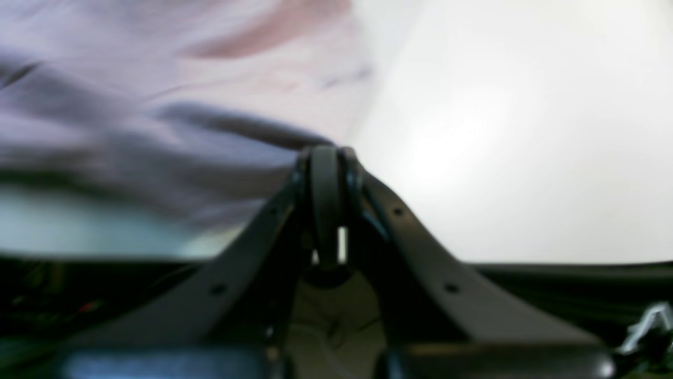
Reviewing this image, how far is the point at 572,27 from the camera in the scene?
1.293 ft

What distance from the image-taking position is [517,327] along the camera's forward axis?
48 millimetres

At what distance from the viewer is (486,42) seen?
34.3cm

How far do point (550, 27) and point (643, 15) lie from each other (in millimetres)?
227

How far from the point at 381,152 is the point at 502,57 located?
0.21 m

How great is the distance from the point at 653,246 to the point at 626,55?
27.5 centimetres

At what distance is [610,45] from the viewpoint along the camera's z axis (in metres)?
0.41

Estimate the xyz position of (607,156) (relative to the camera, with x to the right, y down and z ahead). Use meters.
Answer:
(0.333, -0.042, 0.351)

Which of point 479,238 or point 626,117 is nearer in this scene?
point 479,238

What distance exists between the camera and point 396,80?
0.973ft

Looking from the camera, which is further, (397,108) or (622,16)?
(622,16)

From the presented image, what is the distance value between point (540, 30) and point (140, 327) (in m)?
0.50

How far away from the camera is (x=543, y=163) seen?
1.055ft

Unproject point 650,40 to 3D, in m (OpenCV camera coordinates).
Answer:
(0.488, -0.232, 0.437)

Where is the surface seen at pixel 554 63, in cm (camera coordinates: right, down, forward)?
(27.7, -16.1, 36.5)

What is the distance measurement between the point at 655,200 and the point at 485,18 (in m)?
0.31

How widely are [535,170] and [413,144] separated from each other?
14.9 centimetres

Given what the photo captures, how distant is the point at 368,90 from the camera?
0.28 metres

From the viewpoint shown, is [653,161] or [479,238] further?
[653,161]

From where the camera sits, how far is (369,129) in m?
0.28

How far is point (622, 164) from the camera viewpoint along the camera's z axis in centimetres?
35.5
